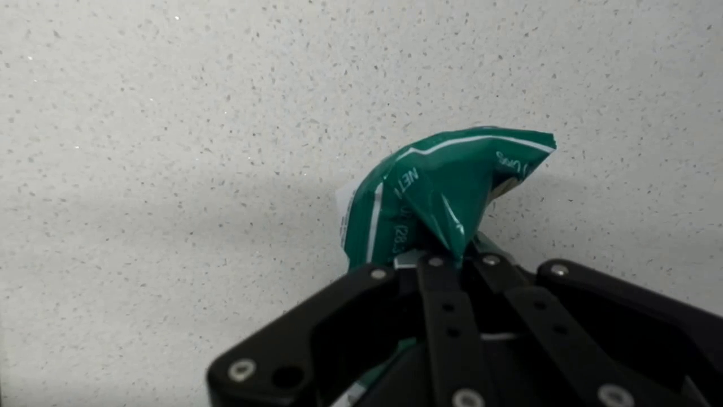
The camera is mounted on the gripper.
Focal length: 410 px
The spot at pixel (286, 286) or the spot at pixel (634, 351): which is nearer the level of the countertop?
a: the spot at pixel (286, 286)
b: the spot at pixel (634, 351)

a

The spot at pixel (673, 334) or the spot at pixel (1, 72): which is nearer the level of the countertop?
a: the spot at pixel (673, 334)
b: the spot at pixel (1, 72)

b

